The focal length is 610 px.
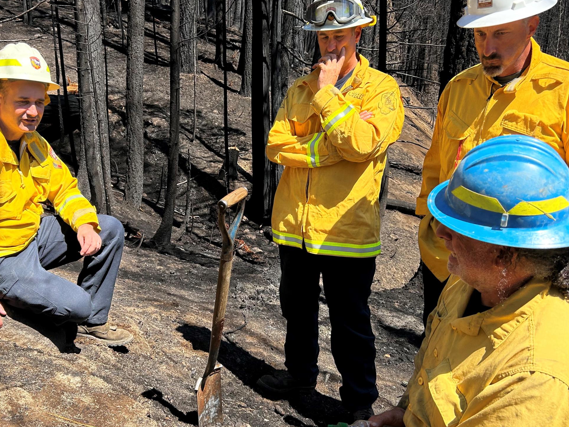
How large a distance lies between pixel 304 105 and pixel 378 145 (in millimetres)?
525

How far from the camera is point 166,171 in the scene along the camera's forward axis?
474 inches

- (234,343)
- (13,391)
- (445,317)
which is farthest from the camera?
(234,343)

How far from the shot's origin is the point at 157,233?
8100 mm

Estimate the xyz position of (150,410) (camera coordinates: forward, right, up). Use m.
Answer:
(3.07, -0.69, -1.02)

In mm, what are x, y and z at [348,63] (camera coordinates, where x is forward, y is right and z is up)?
(3470, 353, 837)

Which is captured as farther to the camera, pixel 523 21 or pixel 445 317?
pixel 523 21

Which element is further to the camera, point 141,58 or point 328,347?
point 141,58

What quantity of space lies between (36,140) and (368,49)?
606 centimetres

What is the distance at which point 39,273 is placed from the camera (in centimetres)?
326

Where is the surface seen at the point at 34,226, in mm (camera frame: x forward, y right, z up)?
(3362, -1416, -73)

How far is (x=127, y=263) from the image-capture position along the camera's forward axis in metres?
6.61

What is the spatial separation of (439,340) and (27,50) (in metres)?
2.47

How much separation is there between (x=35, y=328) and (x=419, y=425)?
242 centimetres

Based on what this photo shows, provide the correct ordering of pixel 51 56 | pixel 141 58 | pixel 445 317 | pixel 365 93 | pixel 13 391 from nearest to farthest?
pixel 445 317 < pixel 13 391 < pixel 365 93 < pixel 141 58 < pixel 51 56

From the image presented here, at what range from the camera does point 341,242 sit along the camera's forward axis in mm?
3272

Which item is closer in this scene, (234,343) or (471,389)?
(471,389)

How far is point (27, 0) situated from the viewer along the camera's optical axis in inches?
839

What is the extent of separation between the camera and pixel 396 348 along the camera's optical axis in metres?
5.43

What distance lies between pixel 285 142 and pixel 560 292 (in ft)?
6.26

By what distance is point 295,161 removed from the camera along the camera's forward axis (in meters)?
3.33

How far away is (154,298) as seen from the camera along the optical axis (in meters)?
5.00

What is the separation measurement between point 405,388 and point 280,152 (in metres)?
2.14
